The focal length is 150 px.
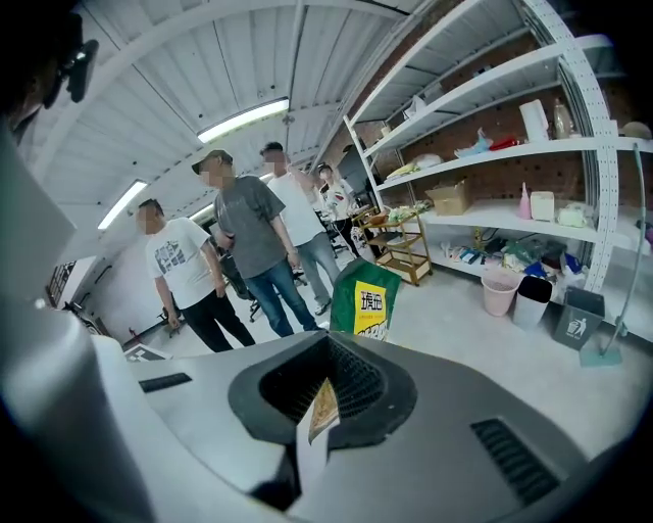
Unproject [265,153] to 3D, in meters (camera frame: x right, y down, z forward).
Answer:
(-0.500, -0.816, 1.058)

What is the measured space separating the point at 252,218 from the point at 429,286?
62.58 inches

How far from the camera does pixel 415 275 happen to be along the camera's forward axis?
1341 mm

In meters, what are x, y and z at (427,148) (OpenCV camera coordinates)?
(1.150, -1.240, 1.393)

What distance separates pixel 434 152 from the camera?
1.343 meters

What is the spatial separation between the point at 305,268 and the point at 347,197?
1.105 metres

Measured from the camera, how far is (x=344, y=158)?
7.857 feet

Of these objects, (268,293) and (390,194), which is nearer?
(268,293)

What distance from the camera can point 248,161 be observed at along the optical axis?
3237 mm

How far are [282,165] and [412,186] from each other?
173.5 centimetres

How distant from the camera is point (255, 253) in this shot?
94.0 centimetres

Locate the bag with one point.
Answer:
[368,299]

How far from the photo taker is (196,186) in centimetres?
284.3

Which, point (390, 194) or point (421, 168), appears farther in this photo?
point (390, 194)

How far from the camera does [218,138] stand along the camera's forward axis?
1.866 metres

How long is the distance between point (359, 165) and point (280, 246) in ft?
6.245

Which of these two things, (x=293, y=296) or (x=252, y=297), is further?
(x=252, y=297)

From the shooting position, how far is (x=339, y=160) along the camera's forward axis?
343.1 centimetres
